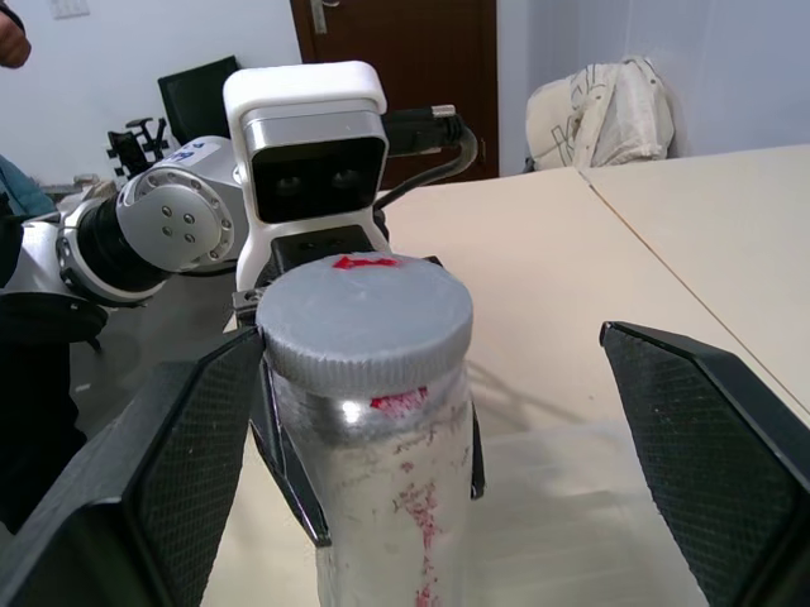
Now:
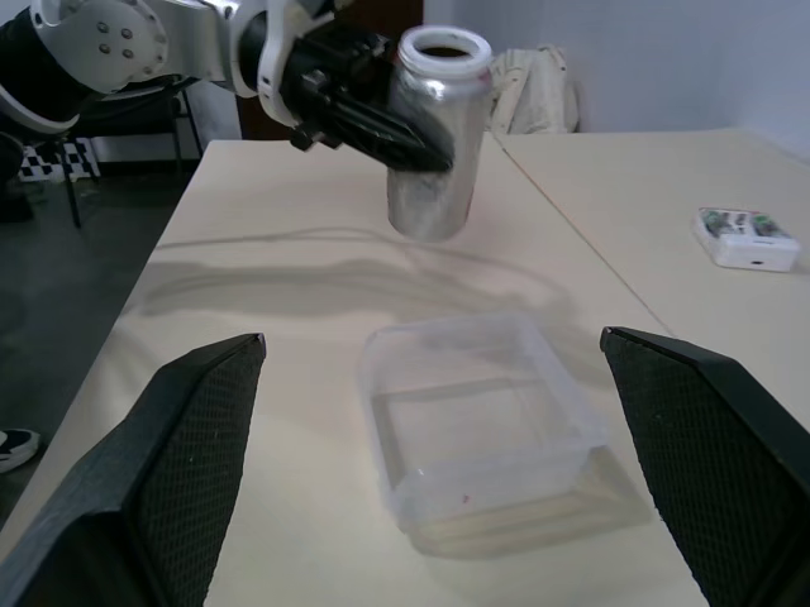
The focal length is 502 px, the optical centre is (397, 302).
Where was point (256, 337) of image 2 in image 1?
on the gripper
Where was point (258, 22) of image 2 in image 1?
moved
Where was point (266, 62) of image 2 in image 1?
moved
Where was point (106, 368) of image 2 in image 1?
hidden
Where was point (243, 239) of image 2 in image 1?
hidden
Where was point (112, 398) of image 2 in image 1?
hidden
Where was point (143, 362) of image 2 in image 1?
hidden
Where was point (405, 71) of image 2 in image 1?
moved
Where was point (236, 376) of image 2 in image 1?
on the gripper
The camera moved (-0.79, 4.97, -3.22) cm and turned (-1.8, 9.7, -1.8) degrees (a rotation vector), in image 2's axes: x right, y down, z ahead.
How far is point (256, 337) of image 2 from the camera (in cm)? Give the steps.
Same point in image 1: it moves with the camera, so can't triangulate
Estimated depth ≈ 9.6 cm
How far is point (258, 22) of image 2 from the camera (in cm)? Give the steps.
Same point in image 1: it moved, so can't triangulate
Estimated depth ≈ 26.9 cm
